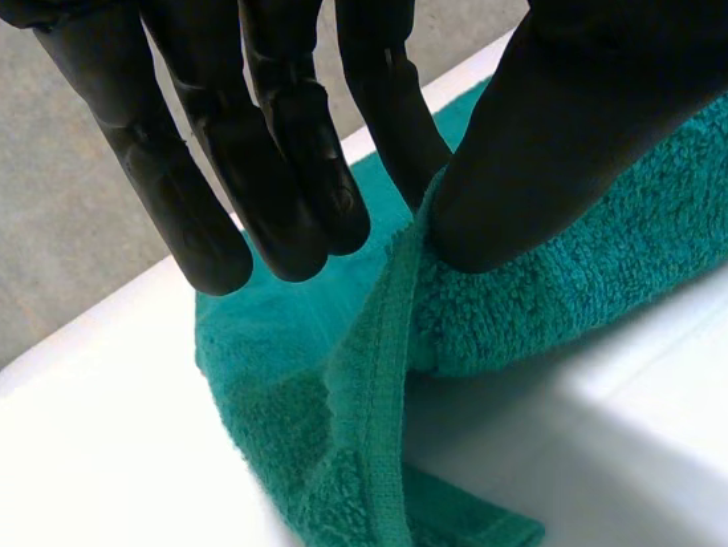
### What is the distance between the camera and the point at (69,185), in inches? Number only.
22.0

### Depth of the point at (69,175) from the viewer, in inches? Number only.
21.9

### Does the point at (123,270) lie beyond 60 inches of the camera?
Nope.

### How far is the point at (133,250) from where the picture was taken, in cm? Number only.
59.7

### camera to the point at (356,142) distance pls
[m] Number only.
0.613

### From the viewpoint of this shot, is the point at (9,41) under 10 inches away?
Nope.

